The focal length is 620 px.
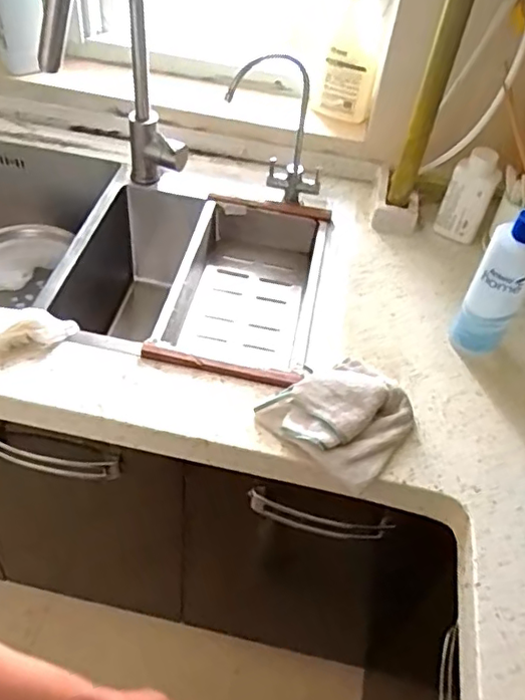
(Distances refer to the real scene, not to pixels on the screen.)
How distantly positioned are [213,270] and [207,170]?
20.2 centimetres

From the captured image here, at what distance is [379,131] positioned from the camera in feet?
3.396

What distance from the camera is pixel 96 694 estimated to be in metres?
0.482

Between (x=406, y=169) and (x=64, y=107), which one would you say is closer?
(x=406, y=169)

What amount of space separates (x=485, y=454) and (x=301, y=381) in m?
0.227

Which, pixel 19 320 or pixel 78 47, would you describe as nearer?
pixel 19 320

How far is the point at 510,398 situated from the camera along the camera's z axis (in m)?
0.793

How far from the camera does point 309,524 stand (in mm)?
786

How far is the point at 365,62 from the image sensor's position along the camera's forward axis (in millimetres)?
995

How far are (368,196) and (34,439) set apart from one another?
647 millimetres

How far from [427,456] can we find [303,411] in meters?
0.150

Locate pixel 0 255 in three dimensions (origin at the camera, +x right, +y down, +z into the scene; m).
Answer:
(-0.464, -0.168, 1.072)

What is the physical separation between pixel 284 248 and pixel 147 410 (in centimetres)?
41.7

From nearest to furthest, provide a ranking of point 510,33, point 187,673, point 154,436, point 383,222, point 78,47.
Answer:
point 154,436 < point 510,33 < point 383,222 < point 78,47 < point 187,673

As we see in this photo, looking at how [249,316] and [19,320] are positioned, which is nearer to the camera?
[19,320]

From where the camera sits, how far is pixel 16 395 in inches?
28.33

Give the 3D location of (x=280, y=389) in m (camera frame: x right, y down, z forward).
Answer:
(0.022, 0.046, 0.751)

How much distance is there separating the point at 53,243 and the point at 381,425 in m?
0.692

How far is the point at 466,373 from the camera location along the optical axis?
0.804 m

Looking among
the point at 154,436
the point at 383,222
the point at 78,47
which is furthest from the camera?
the point at 78,47

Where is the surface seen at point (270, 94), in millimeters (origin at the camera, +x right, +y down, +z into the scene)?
(15, -467, 1100)

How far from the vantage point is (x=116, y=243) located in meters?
1.074

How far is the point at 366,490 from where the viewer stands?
0.696 meters
